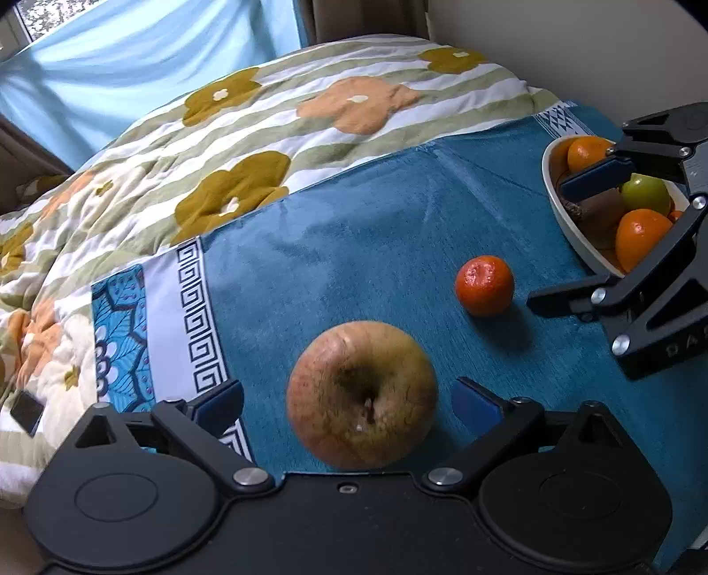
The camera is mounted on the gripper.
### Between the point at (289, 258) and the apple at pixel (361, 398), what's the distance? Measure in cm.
Looks like 14.5 centimeters.

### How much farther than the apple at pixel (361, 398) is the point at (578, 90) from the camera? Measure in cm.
Close to 49.8 centimeters.

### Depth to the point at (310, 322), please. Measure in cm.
Approximately 22.2 centimeters.

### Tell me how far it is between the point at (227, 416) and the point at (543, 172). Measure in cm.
Around 27.2 centimeters, point to point.

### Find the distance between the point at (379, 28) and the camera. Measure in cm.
The camera is 101.7 centimeters from the point at (379, 28).

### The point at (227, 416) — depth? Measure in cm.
12.0 centimeters or so.

